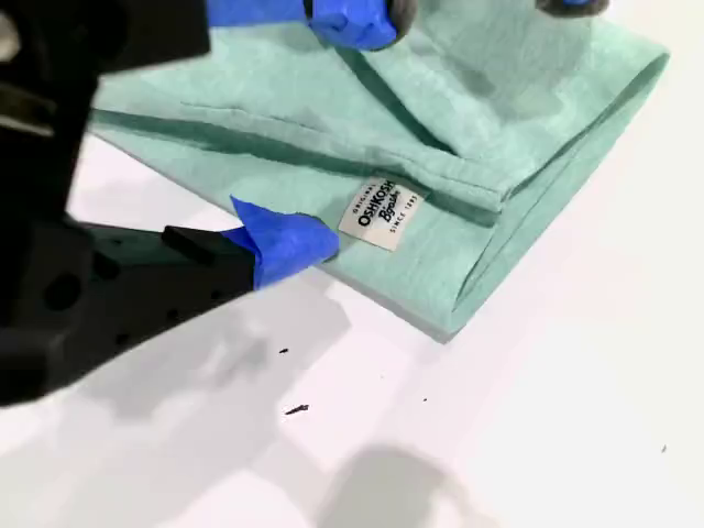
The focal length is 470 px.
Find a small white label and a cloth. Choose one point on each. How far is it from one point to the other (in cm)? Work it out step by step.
Small white label: pixel (377, 217), depth ≈ 14.9 cm
Cloth: pixel (507, 132), depth ≈ 14.7 cm
Gap in the image plane ≈ 4.9 cm
Depth gap = 14.9 - 14.7 = 0.2 cm
Distance = √(gap in the image plane² + depth gap²) = √(4.9² + 0.2²) = 4.9 cm
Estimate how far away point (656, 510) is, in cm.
12.4
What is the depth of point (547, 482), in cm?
13.0
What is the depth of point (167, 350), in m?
0.156
